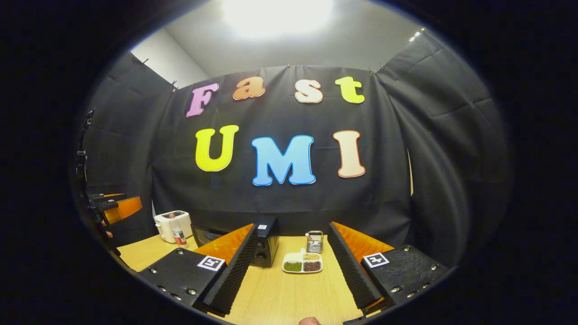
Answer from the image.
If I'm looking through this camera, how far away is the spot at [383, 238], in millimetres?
roughly 652 mm

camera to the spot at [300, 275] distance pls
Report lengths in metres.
roughly 0.384 m

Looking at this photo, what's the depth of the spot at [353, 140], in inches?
roughly 30.8 in

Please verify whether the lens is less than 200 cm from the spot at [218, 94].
yes

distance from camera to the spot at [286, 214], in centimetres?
roughly 74.6 cm

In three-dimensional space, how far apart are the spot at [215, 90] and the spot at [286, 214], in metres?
roughly 1.209 m

